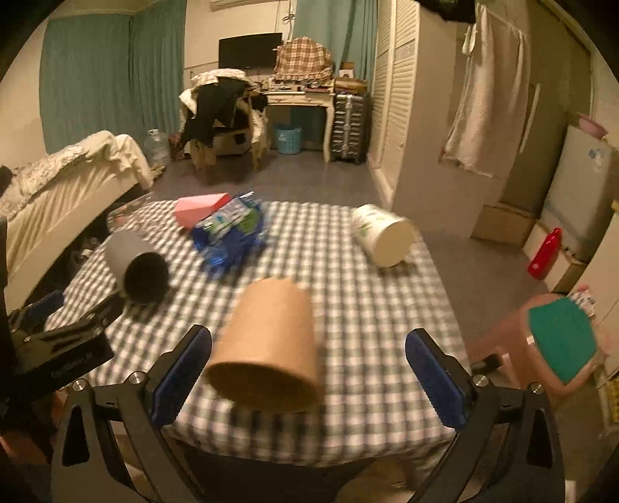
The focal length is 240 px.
Q1. How far does the camera sit from the spot at [181, 281]?
A1. 11.0 inches

Q2. depth of the spot at [358, 416]
A2. 6.7 inches

Q3. From where this photo was taken, how far away is the spot at [291, 198]?
A3. 62.3 inches

Q4. How far back from the lens is the spot at [158, 123]?
A4. 94.5 inches

Q5. From the camera, how far is the spot at [223, 450]?
A5. 5.7 inches

Q6. Tell me how far into the scene the spot at [336, 89] sits, measured from the camera.
A6. 70.7 inches

Q7. How far off is the spot at [291, 198] from the spot at [158, 123]?
A7. 101.9 inches

Q8. Estimate how far from the lens the spot at [238, 420] is.
A8. 6.4 inches

